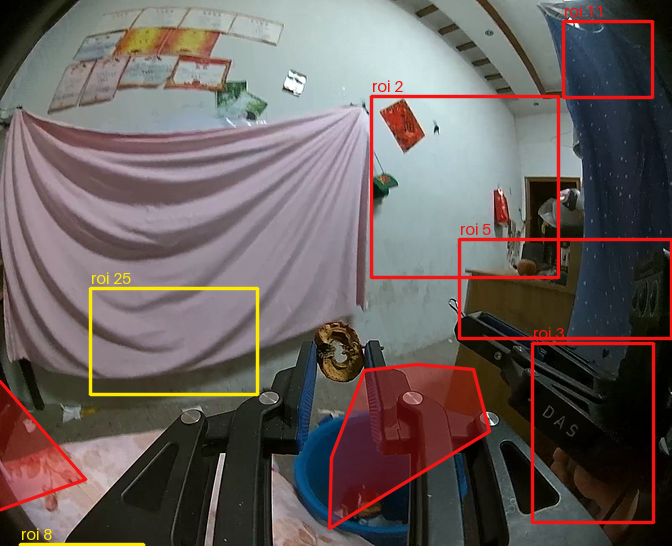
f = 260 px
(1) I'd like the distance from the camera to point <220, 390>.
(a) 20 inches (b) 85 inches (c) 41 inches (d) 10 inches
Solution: c
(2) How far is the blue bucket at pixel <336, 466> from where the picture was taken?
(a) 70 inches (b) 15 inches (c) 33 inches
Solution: b
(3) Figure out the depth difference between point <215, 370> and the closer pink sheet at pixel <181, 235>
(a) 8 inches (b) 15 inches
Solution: a
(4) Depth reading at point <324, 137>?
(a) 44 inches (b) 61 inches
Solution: a
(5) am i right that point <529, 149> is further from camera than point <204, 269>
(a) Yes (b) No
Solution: a
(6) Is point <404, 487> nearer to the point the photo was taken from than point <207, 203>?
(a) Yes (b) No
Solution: a
